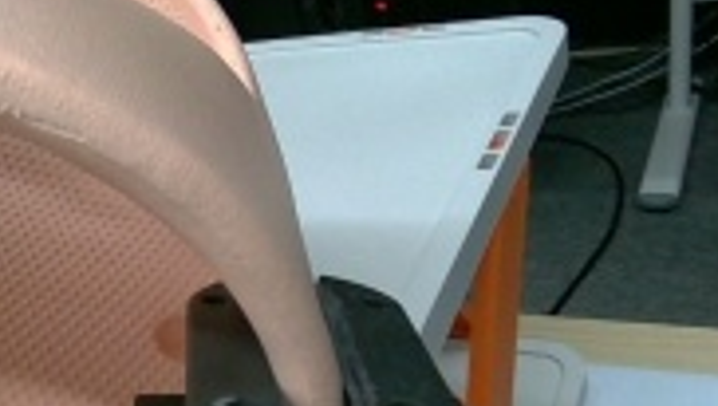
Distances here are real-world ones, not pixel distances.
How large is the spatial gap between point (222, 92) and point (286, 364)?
0.107 ft

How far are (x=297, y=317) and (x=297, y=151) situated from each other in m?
0.217

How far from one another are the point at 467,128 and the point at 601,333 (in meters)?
0.238

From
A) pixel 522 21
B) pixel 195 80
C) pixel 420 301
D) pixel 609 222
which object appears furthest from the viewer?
pixel 609 222

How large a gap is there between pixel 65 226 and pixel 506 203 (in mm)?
151

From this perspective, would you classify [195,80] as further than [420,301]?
No

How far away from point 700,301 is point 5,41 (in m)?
1.528

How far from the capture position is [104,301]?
0.526ft

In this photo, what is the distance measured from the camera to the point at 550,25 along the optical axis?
0.341 m

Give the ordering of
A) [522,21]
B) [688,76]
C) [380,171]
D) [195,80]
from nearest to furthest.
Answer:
[195,80]
[380,171]
[522,21]
[688,76]

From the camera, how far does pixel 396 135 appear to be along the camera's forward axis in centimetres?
29.1

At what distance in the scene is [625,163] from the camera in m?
1.882

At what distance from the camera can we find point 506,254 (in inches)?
10.89

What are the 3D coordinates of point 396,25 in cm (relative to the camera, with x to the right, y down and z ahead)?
(7.6, -40.9, 209.0)

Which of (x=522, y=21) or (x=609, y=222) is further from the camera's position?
(x=609, y=222)

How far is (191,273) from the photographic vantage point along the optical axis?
0.157 meters

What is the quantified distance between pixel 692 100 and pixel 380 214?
1.851 meters

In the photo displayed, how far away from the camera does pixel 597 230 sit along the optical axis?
66.82 inches

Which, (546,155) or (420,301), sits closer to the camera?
(420,301)

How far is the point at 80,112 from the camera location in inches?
2.79

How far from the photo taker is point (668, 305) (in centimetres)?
148.6

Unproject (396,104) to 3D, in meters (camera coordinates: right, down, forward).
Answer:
(0.012, -0.034, 0.312)

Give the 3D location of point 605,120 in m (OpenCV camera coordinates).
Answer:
(0.529, -0.176, 2.047)
